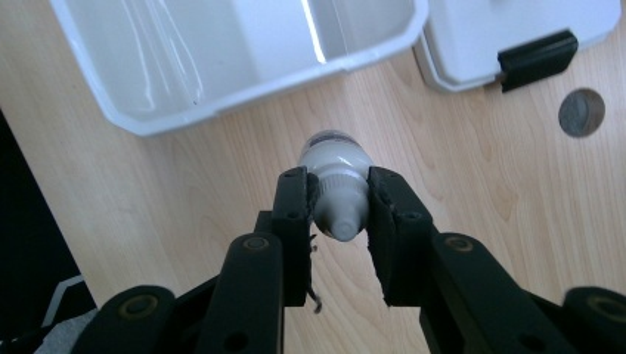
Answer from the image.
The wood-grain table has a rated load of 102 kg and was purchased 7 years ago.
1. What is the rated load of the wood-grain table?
The rated load of the table is 102 kg.
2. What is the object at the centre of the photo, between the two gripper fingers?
A small white bottle
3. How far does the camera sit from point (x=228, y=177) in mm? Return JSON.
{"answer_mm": 296}
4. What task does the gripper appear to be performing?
The gripper appears to be grasping a small bottle on the table.
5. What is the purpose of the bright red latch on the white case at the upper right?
The latch on that case is black, not bright red.
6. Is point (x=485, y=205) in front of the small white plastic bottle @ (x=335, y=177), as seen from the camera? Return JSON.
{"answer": false}
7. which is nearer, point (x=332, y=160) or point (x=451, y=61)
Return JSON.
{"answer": "point (x=332, y=160)"}
